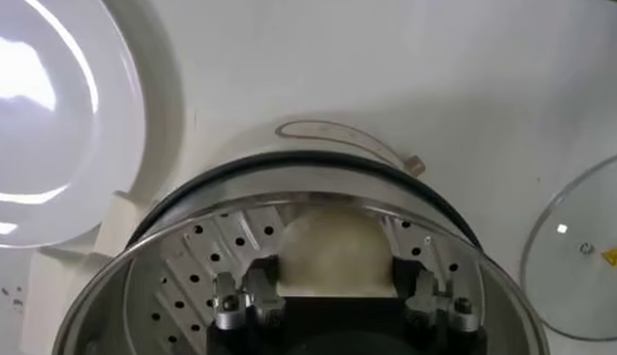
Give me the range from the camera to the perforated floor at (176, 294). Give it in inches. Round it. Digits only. 10
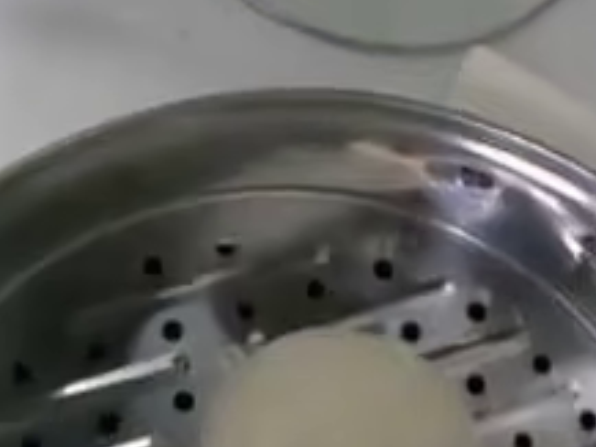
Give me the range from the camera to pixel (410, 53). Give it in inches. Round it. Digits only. 20
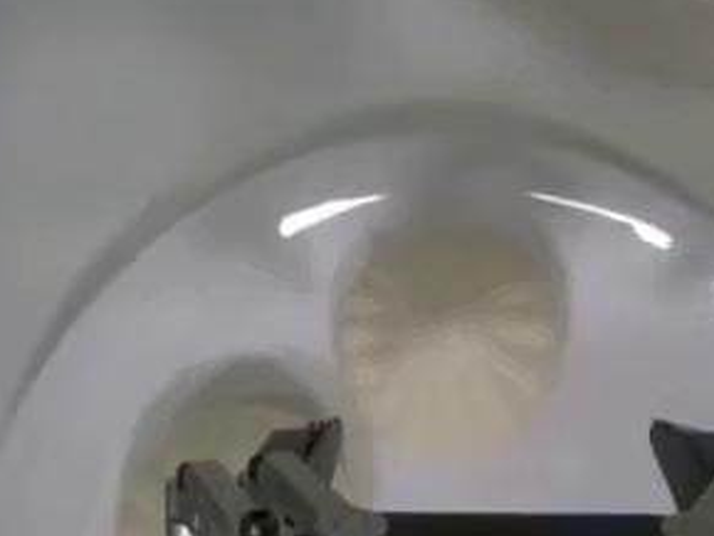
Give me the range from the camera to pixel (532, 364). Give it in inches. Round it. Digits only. 11
